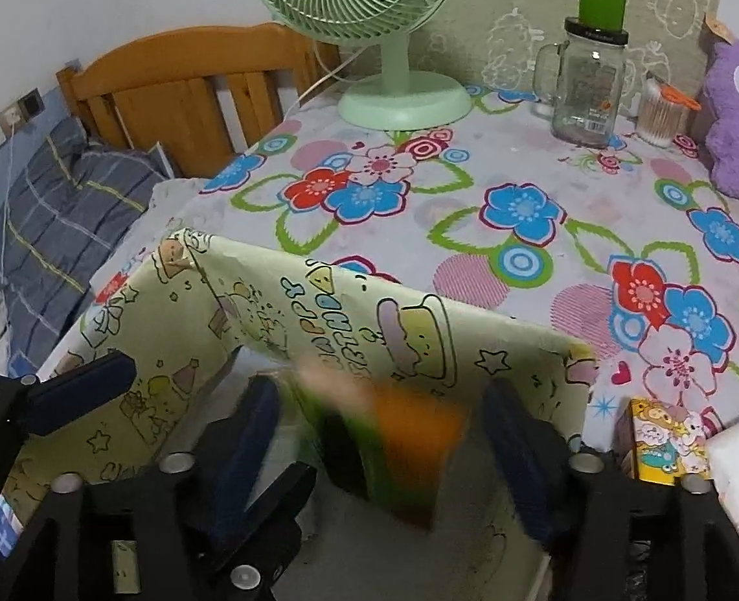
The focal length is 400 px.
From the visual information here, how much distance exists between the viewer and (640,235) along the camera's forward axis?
0.284m

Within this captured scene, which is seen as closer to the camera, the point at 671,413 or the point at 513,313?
the point at 671,413

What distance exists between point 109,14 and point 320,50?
632mm

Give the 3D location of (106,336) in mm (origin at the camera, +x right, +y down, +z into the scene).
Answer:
(-121, 18, 154)

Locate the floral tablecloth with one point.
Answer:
(524,240)

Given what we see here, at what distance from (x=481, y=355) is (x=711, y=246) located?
0.308 metres

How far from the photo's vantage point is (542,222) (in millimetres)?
304

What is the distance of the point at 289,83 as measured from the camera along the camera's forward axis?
626 mm

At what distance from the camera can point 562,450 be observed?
0.256 feet

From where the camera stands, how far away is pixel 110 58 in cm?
68.8

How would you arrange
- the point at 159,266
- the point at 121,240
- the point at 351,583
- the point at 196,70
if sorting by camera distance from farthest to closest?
the point at 121,240, the point at 196,70, the point at 159,266, the point at 351,583

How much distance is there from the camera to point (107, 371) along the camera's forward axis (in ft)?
0.429

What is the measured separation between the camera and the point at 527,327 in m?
0.128

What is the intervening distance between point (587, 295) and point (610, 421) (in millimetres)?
96

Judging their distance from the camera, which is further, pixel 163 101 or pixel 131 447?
pixel 163 101

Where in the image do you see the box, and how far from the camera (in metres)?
(267,305), 0.185 metres

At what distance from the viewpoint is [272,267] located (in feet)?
0.537

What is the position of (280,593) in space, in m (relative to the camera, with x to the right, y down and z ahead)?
(-0.043, 0.141, 0.150)

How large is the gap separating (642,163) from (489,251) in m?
0.255
